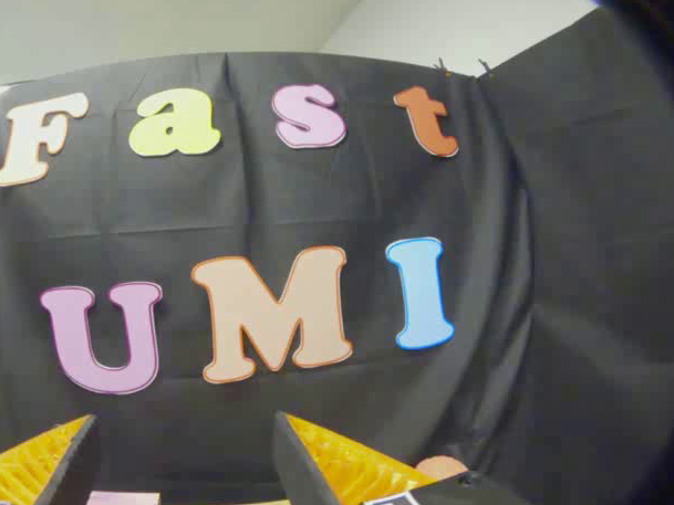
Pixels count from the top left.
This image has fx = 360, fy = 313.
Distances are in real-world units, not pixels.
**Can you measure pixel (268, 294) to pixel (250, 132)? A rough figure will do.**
About 51 centimeters

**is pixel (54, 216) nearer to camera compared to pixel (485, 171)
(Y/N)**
Y

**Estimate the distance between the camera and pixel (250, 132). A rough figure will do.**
About 93 centimeters

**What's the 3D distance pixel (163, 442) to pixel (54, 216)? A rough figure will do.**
About 72 centimeters

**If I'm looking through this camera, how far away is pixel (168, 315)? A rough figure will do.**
About 75 centimeters

